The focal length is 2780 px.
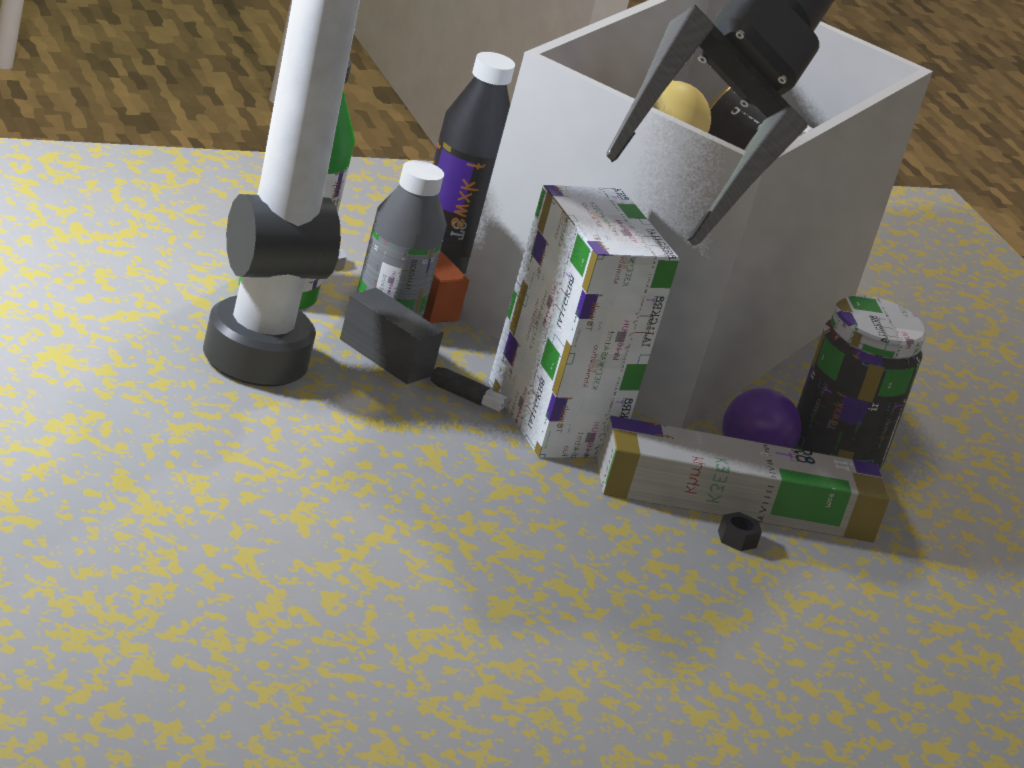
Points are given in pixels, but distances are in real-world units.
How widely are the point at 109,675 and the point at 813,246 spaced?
2.386 feet

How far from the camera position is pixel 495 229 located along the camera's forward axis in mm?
2051

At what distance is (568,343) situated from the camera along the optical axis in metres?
1.902

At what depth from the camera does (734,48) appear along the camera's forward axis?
59.34 inches

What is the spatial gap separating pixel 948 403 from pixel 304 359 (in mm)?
538

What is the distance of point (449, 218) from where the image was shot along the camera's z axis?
2132 mm

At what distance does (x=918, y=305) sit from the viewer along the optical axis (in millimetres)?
2313

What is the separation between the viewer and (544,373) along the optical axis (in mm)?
1935

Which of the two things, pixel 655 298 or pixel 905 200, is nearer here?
pixel 655 298

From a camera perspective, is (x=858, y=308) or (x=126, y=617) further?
(x=858, y=308)

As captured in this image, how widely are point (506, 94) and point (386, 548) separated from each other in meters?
0.456

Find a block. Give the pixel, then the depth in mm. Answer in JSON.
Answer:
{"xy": [391, 335], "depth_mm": 1985}

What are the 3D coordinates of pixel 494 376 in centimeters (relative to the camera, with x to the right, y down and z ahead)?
(-1.3, -0.5, 200.9)

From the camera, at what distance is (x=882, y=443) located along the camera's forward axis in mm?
2018

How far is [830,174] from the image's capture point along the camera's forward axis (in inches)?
80.93

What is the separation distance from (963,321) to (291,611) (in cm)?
81.1

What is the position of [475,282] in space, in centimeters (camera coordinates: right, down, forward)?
(-2.7, -7.6, 207.5)

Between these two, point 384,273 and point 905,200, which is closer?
point 384,273
